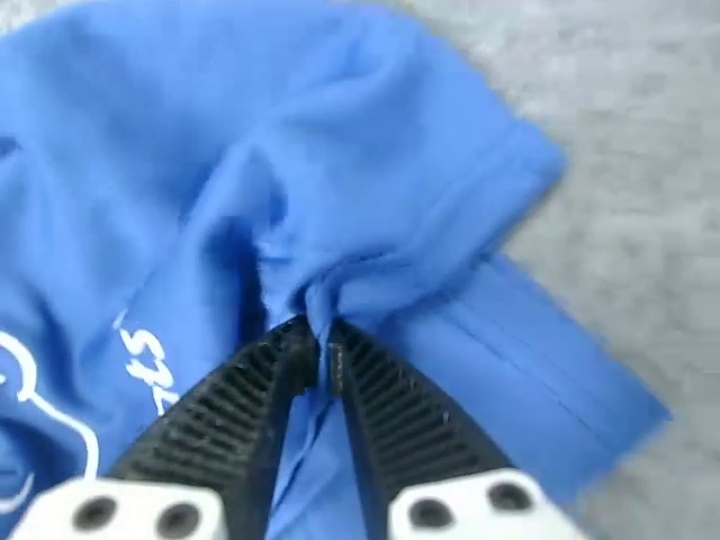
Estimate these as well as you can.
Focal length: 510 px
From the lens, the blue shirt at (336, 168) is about 13.2 cm away.
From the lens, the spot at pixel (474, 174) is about 13.3 cm away.
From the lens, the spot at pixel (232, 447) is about 9.0 cm away.
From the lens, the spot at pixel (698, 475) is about 15.5 cm away.
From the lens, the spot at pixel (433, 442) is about 9.0 cm away.
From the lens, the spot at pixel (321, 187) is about 13.2 cm away.
